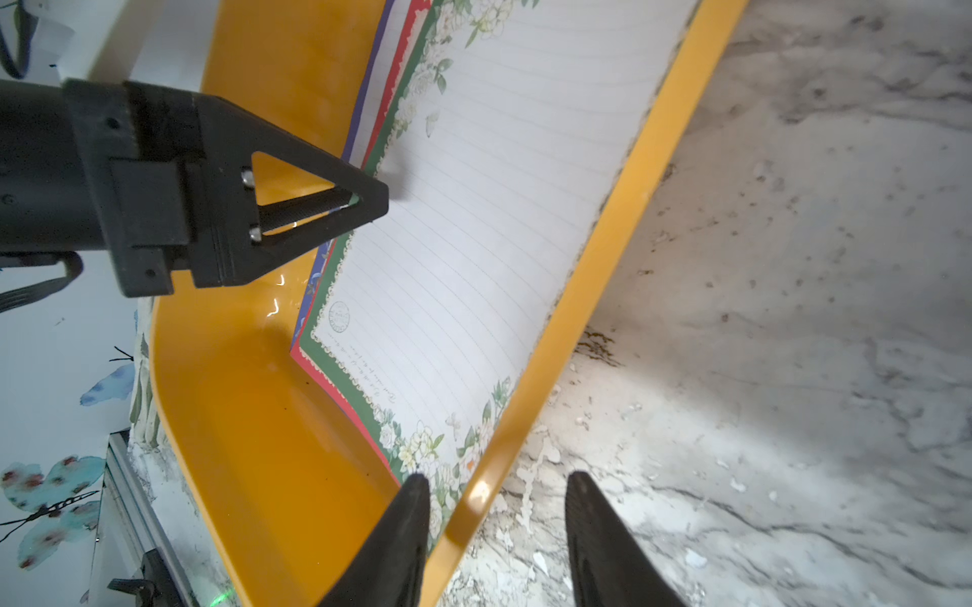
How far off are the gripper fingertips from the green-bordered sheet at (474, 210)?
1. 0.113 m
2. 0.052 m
1. 0.113 m
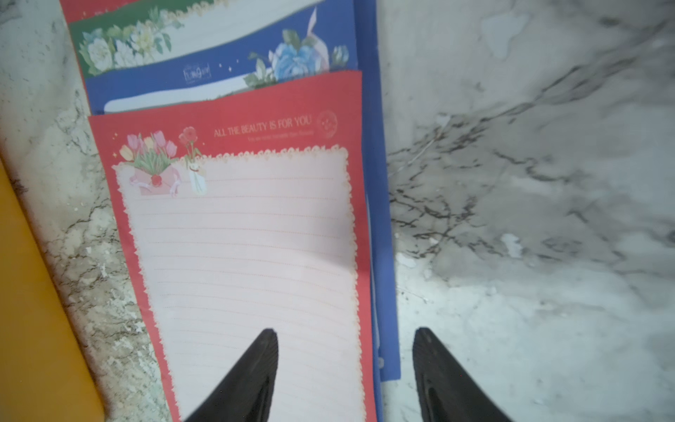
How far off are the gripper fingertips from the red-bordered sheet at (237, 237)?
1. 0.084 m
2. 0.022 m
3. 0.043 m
1. 0.084 m
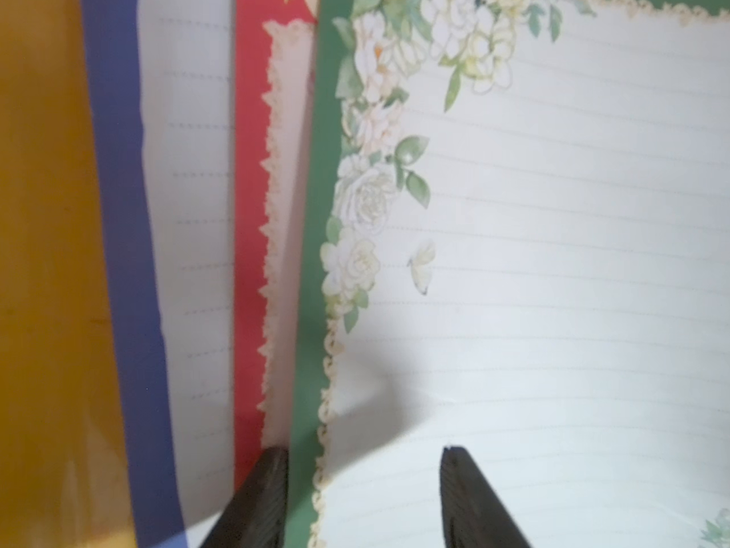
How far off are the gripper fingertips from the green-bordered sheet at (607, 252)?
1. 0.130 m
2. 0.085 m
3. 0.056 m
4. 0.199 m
2. 0.085 m
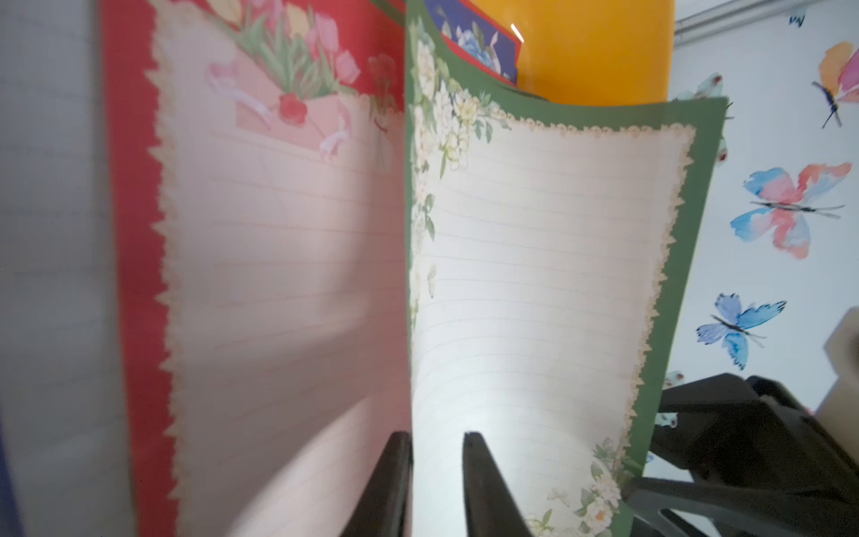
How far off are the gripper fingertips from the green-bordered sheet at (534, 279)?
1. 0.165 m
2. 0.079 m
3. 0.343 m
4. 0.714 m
2. 0.079 m
